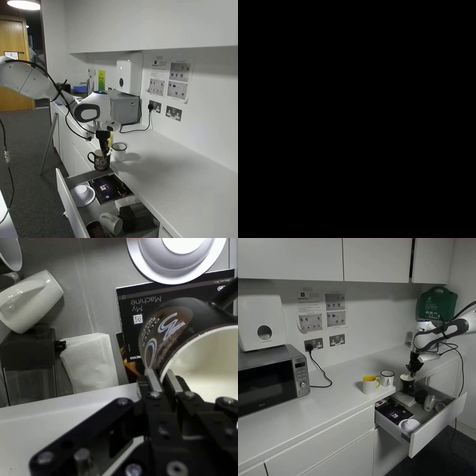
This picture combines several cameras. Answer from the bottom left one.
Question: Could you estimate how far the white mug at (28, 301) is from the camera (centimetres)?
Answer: 35.4 cm.

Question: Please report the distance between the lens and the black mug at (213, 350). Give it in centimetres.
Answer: 20.9 cm.

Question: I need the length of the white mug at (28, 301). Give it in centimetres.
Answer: 10.7 cm.

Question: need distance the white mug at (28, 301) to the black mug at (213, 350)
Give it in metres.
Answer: 0.280 m.

